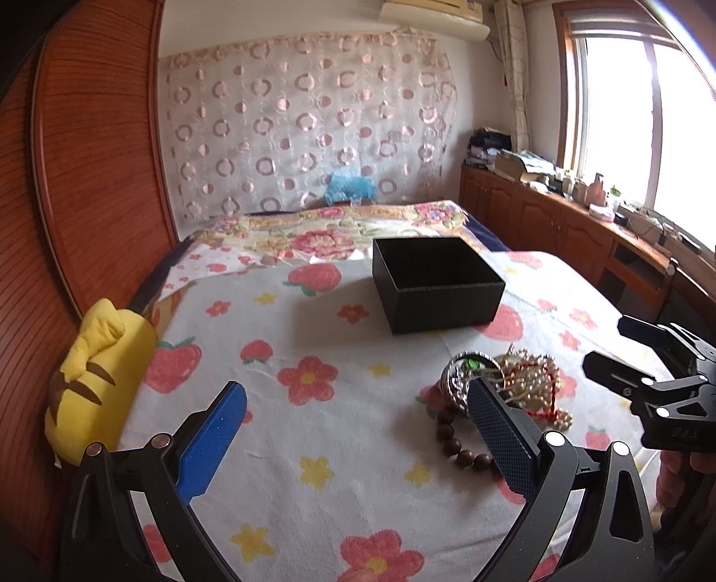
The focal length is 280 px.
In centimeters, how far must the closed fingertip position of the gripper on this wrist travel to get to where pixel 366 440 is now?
9.5

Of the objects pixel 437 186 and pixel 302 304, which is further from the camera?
pixel 437 186

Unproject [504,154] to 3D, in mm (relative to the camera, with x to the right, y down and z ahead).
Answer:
(1017, -1044, 1509)

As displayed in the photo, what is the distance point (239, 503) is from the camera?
144mm

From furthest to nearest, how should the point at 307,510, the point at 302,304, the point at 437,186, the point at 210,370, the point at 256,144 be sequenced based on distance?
the point at 437,186, the point at 256,144, the point at 302,304, the point at 210,370, the point at 307,510

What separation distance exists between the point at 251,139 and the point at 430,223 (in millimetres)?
1444

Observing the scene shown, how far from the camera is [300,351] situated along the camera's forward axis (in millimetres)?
272

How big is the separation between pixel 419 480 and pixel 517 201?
1.87 m

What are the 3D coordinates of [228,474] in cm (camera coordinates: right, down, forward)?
(-9.7, 12.9, 16.3)

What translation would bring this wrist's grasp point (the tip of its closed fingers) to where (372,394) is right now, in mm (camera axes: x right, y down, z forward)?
(13, 43, 100)

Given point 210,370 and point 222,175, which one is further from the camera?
point 222,175

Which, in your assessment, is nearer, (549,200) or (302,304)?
(302,304)

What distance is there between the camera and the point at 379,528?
13.7cm

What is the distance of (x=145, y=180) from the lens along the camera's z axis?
0.80 meters

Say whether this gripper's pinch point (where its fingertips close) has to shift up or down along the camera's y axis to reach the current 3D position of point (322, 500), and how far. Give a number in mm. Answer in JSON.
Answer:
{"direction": "down", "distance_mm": 100}

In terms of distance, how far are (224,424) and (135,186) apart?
3.788ft

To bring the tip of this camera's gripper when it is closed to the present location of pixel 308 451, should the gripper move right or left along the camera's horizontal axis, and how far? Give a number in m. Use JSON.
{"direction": "left", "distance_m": 0.037}

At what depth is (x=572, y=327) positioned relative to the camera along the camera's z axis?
0.29m

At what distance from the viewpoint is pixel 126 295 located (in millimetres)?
708

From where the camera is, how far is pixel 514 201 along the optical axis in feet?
5.05

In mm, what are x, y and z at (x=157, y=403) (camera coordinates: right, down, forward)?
(-197, 97, 205)

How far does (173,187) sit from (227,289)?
2058mm

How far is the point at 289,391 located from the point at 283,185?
2.03 m

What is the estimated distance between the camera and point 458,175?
2084mm

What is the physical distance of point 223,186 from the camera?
71.19 inches

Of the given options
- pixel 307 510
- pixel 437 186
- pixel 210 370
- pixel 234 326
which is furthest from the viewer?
pixel 437 186

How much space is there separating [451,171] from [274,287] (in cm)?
221.2
